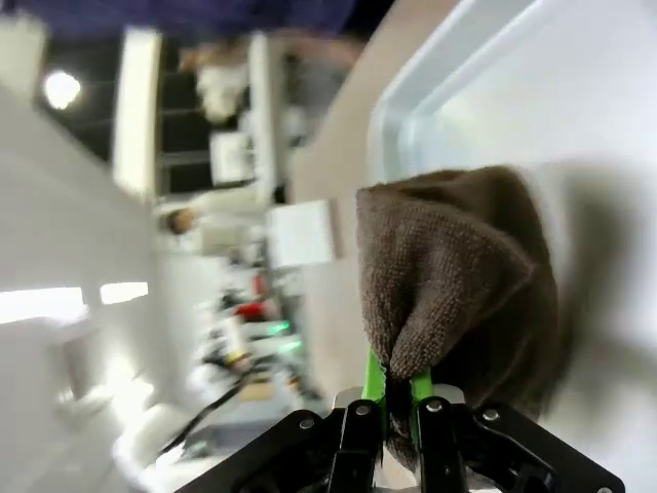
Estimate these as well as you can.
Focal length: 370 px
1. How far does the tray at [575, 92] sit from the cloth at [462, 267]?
About 11.6 centimetres, straight-line.
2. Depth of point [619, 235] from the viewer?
It's 12.8 centimetres away.
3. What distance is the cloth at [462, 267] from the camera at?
Roughly 11.0 centimetres from the viewpoint.
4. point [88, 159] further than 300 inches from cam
No.
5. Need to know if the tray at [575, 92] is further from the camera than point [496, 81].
No.
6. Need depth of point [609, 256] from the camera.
I'd say 13.5 centimetres.
